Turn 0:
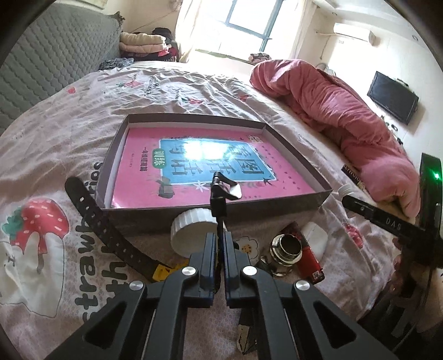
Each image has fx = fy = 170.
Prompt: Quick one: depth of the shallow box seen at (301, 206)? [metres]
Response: approximately 0.213 meters

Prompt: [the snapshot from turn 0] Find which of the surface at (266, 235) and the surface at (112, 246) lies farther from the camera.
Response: the surface at (266, 235)

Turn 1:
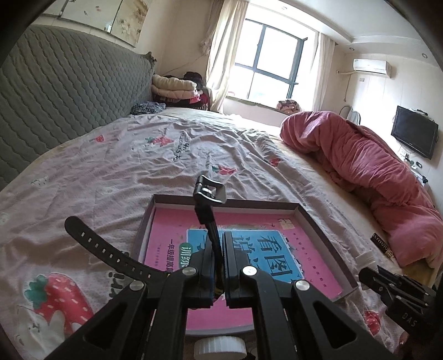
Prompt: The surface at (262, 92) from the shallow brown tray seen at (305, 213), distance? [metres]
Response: approximately 3.500 meters

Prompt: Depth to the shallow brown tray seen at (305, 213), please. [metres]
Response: approximately 0.323 meters

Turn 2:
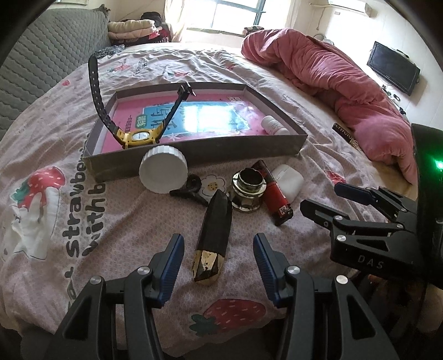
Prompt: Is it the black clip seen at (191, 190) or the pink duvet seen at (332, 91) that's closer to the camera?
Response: the black clip

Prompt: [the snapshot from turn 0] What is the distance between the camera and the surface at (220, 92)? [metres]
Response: approximately 0.590 meters

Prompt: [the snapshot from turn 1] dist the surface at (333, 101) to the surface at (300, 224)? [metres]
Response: approximately 3.360 meters

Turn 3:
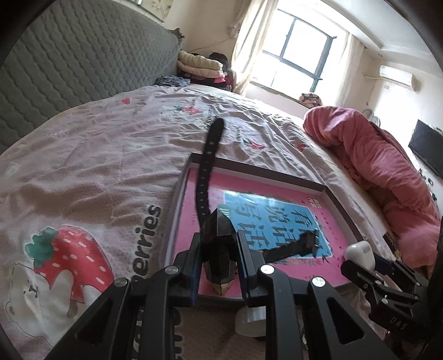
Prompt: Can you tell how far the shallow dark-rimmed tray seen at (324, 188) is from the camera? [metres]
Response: approximately 0.330 meters

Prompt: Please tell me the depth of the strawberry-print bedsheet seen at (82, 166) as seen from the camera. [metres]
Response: approximately 0.197 meters

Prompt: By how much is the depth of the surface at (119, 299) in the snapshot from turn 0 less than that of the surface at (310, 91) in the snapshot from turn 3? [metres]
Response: 2.715 meters

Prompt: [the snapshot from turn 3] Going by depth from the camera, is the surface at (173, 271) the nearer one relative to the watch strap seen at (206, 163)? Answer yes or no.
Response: yes

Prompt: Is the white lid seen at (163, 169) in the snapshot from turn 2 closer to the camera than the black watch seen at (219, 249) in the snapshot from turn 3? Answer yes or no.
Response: no

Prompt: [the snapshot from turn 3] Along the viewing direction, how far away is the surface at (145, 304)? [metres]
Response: approximately 0.053 meters

